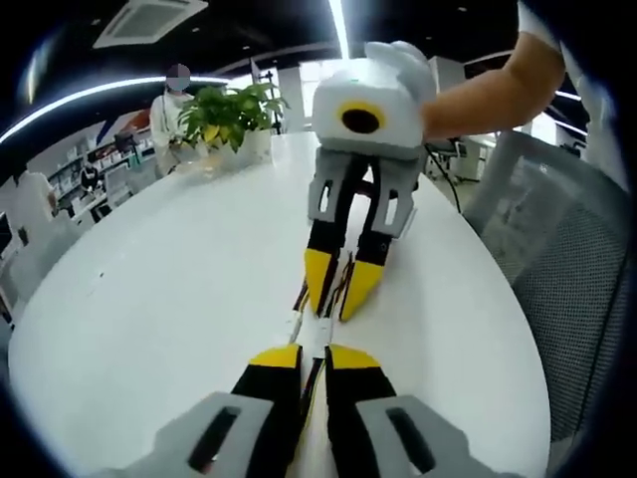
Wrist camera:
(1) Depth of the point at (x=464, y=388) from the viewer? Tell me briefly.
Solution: About 91 mm.
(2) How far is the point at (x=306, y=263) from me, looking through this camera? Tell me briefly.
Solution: About 157 mm.
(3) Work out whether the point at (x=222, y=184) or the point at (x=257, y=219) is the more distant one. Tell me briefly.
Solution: It would be the point at (x=222, y=184).
